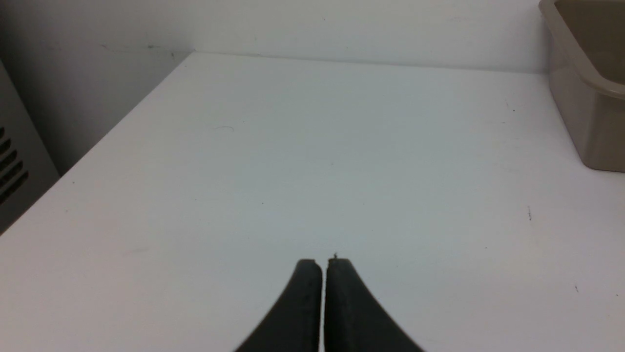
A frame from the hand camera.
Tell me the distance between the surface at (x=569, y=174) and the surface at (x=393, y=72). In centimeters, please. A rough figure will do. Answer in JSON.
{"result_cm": 24}
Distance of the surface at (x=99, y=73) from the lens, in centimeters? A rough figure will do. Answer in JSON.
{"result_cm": 67}
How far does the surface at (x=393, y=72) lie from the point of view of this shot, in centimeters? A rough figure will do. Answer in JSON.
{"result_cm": 55}
